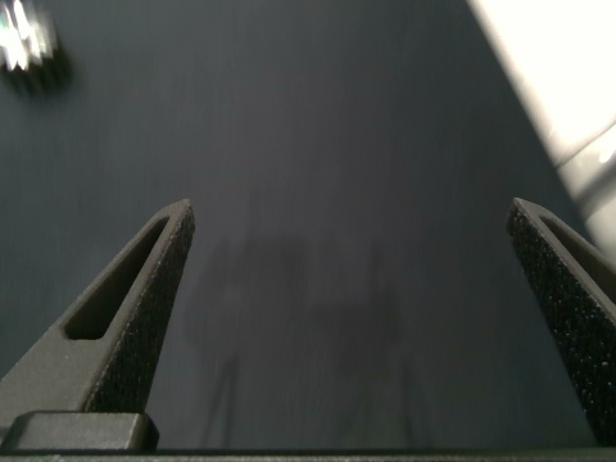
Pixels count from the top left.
Input: What distance is there between the point at column 291, row 213 and the point at column 22, row 345?
A: 27.7 cm
B: 17.6 cm
Output: B: 17.6 cm
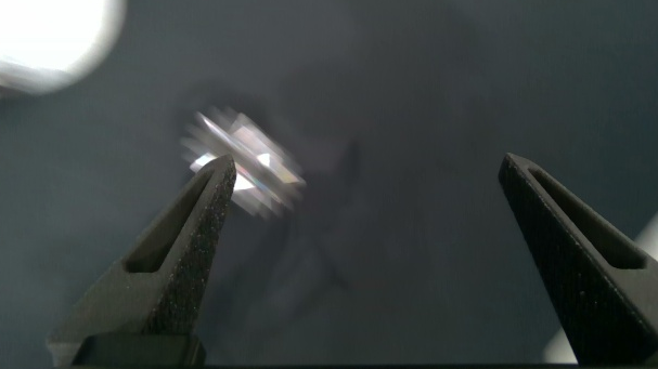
Input: What distance is there between the point at column 551, row 199 and the point at column 513, row 333?
A: 15.6 cm
B: 7.2 cm
C: 33.5 cm
Output: C: 33.5 cm
